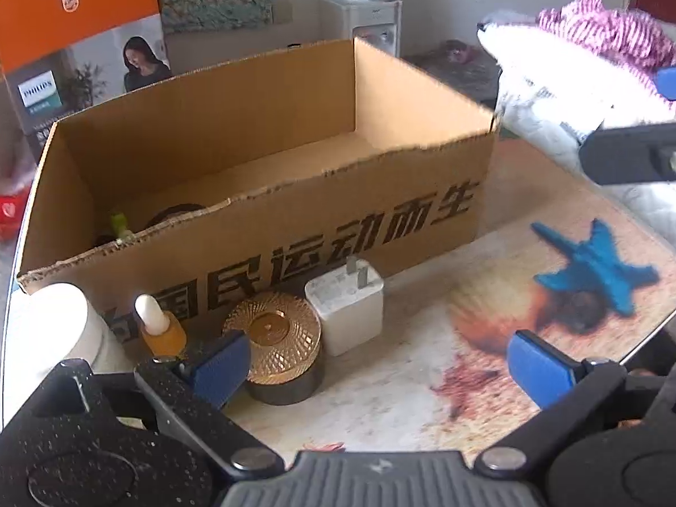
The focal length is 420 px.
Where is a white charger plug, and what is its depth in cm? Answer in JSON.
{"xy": [345, 298], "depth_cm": 24.0}
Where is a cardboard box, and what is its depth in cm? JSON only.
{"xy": [314, 154], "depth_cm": 43.9}
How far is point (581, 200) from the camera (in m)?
0.391
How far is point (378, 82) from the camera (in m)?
0.387
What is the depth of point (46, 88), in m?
0.754
